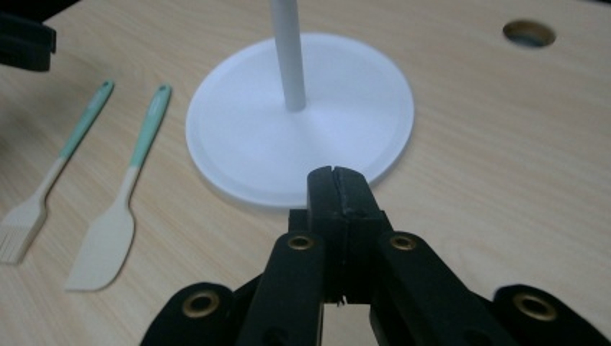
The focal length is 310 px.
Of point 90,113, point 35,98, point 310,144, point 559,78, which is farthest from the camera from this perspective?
point 35,98

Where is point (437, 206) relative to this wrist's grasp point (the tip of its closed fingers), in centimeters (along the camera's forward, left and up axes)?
(12.3, -9.1, -1.7)

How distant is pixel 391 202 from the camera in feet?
0.79

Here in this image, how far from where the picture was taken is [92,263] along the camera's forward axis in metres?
0.24

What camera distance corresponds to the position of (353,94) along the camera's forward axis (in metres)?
0.29

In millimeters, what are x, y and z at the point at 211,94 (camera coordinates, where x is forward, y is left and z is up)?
(308, 92, 78)

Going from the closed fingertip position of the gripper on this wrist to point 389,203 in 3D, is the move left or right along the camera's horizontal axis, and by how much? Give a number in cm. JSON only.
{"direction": "right", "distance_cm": 5.7}

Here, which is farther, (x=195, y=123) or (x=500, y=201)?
(x=195, y=123)

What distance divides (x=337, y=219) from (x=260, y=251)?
162mm

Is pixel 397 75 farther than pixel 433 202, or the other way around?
pixel 397 75

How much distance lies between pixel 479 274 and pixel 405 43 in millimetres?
242

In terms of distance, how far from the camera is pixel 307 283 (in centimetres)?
6.1

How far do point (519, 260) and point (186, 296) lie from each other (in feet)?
0.75

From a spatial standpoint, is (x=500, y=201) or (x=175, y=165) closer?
(x=500, y=201)

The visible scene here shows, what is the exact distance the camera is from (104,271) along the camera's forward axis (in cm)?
23.5

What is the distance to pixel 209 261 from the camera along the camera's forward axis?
0.759 ft

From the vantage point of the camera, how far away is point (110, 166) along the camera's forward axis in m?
0.29

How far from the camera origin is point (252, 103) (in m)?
0.30

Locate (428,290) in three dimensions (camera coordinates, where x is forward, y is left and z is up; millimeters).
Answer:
(57, -23, -22)

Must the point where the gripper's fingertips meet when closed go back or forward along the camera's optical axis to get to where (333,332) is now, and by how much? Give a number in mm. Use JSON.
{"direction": "forward", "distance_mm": 87}

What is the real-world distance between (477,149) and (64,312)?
0.34m

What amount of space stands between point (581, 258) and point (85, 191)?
387 mm

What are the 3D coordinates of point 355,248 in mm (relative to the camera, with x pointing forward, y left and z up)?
(82, -13, -20)

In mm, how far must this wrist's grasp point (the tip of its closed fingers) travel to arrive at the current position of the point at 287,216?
135

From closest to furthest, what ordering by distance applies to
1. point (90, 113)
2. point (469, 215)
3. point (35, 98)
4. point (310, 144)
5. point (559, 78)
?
1. point (469, 215)
2. point (310, 144)
3. point (559, 78)
4. point (90, 113)
5. point (35, 98)

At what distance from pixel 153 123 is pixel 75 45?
0.694 ft

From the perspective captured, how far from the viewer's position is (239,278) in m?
0.22
